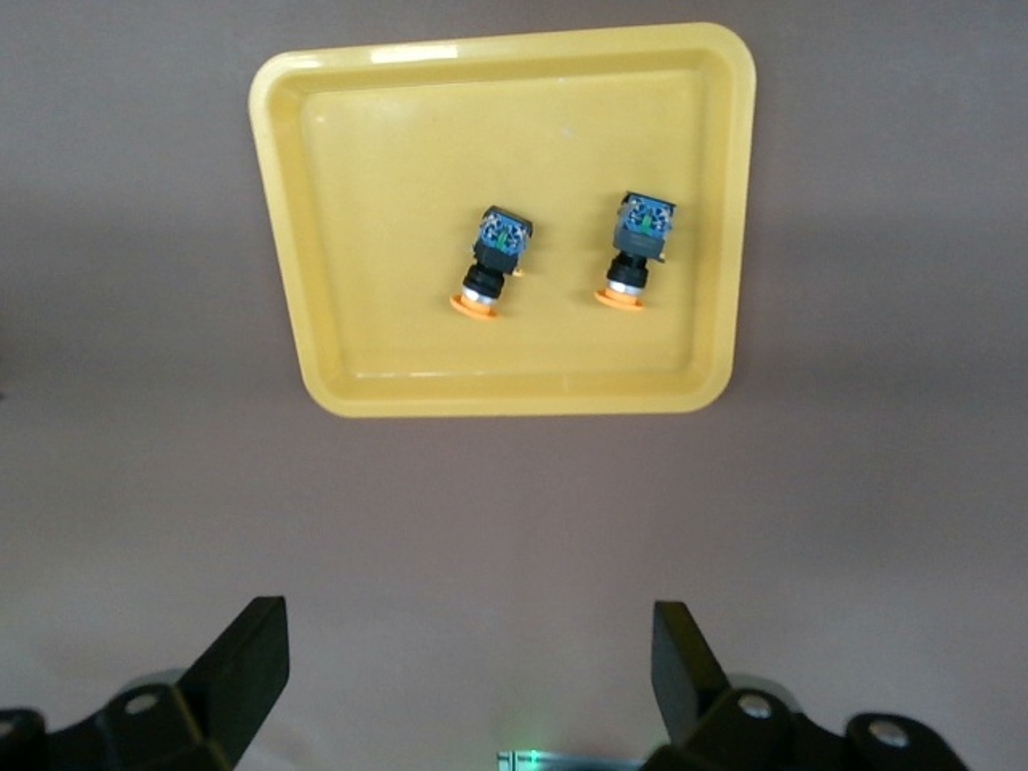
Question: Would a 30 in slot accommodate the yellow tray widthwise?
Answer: Yes.

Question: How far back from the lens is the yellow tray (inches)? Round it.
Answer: 18

